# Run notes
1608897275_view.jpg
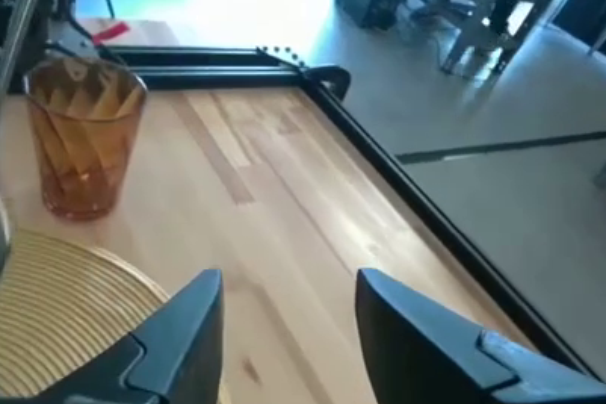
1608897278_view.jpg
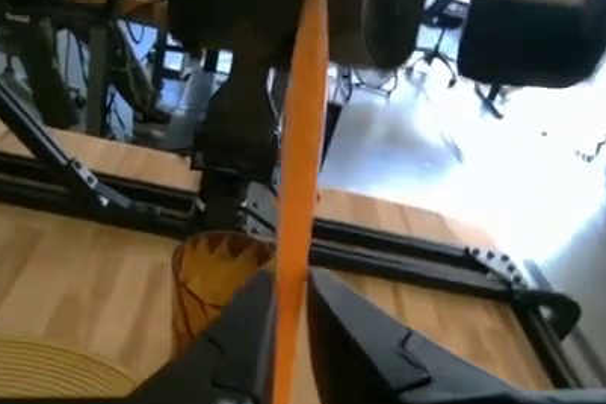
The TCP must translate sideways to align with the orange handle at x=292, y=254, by 2 millimetres left.
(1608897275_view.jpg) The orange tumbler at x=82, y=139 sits 357 millimetres from the camera.
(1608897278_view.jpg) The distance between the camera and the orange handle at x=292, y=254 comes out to 109 millimetres.
